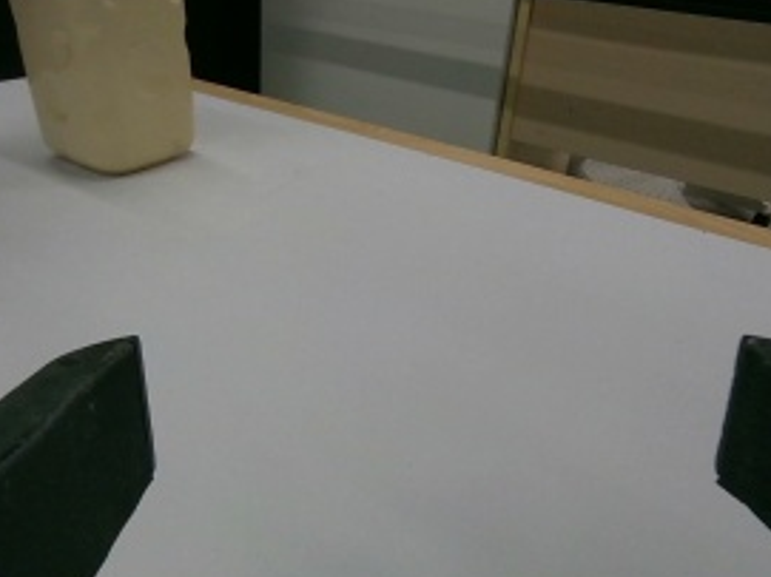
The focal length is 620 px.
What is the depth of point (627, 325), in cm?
28.7
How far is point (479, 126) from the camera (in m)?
1.53
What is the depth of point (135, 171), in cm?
40.9
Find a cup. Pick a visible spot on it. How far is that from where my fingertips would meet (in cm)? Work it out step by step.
Where the fingertips would meet: at (429, 357), depth ≈ 11.2 cm
Cup: at (109, 69), depth ≈ 36.4 cm
Ahead = object depth - fingertip depth = 36.4 - 11.2 = 25.2 cm
Right of the fingertips ≈ -16.9 cm
Down from the fingertips ≈ -15.5 cm
Straight-line distance = √(ahead² + right² + down²) = √(25.2² + (-16.9)² + (-15.5)²) = 34.1 cm
